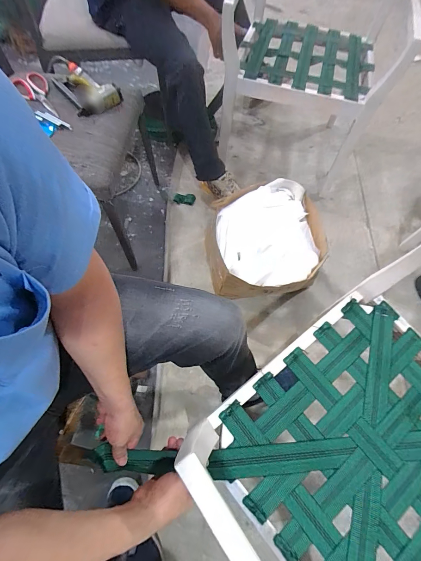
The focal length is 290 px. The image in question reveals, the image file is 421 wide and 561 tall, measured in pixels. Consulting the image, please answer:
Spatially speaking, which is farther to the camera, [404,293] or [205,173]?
[205,173]

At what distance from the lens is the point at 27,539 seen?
0.332 m

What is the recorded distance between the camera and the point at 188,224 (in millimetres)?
1240

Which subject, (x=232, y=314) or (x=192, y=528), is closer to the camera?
(x=232, y=314)

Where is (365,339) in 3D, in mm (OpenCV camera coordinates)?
(335, 129, 635)

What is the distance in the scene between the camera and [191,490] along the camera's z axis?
35.0 centimetres

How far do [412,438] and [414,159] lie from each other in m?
1.553

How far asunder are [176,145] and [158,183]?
229 millimetres

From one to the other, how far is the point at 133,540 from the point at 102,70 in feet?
6.752

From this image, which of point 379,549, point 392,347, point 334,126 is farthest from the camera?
point 334,126

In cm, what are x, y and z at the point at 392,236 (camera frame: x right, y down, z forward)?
(81.2, -19.7, 131.0)

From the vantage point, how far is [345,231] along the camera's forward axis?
1309 mm

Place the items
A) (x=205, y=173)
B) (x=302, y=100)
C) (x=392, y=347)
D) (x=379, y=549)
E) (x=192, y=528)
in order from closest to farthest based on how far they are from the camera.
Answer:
1. (x=379, y=549)
2. (x=392, y=347)
3. (x=192, y=528)
4. (x=302, y=100)
5. (x=205, y=173)

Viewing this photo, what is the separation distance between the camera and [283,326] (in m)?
1.071

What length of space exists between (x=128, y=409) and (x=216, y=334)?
198 millimetres

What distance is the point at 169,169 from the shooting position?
143.1cm

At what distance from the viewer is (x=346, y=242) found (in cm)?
128.0

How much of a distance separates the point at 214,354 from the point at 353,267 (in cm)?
86.2

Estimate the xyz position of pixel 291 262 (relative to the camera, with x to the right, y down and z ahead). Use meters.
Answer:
(0.259, -0.057, 0.937)

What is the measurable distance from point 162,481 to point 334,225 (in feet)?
3.986

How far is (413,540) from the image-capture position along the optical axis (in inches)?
19.39

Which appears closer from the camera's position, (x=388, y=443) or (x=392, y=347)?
(x=388, y=443)

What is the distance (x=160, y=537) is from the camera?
2.613ft
